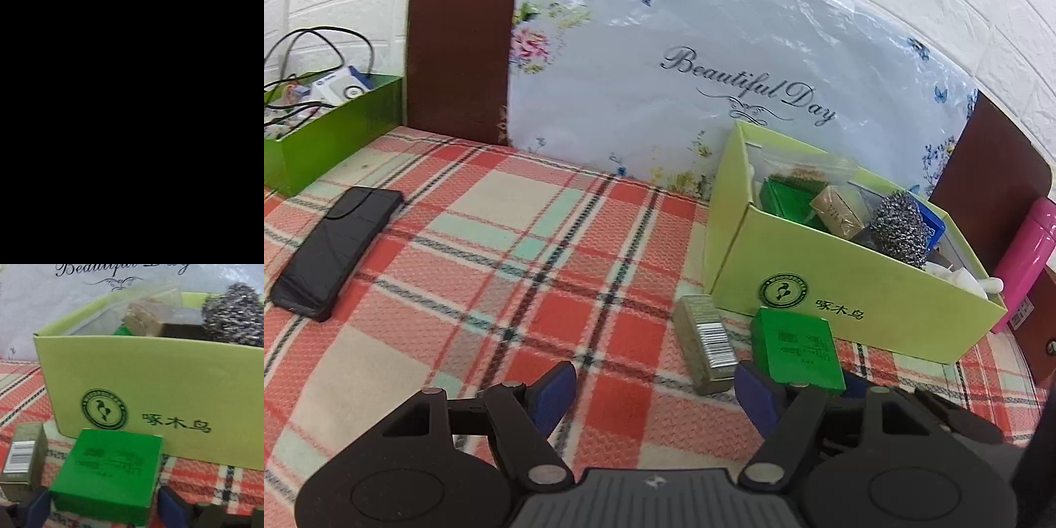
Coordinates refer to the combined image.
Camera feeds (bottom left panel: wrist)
Would you say the narrow pack seen at 22,458 or the scouring ball seen at 235,314 is farther from the camera?

the narrow pack

The flat box seen at 110,474 width (inches)? A rough figure will do. Don't use digits.

two inches

Work out how far the open carton seen at 229,416 is from the flat box seen at 110,474. Use inches. A rough figure will do. Don't use digits.

three inches

